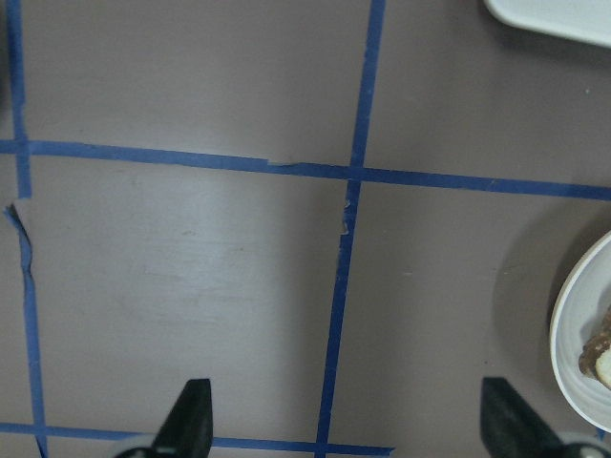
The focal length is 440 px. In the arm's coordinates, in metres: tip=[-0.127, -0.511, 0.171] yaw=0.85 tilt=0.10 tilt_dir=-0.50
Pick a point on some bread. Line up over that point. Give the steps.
Bread: pixel (595, 360)
Spot straight below the gripper: (320, 255)
Gap right in the picture ≈ 0.212 m
Gap up in the picture ≈ -0.085 m
Picture right, in the arm's axes = (cos(yaw), sin(yaw)) = (cos(0.85), sin(0.85)) = (0.660, 0.751)
Picture up, in the arm's axes = (-sin(yaw), cos(yaw)) = (-0.751, 0.660)
Move = gap right × picture right + gap up × picture up = 0.212 × (0.660, 0.751) + (-0.085) × (-0.751, 0.660) = (0.204, 0.103) m
Goal = tip + move = (-0.127, -0.511) + (0.204, 0.103) = (0.077, -0.408) m
Distance to move = √(0.204² + 0.103²) = 0.229 m
Already lined up (within 0.02 m)? 0.229 ≥ 0.02, so no
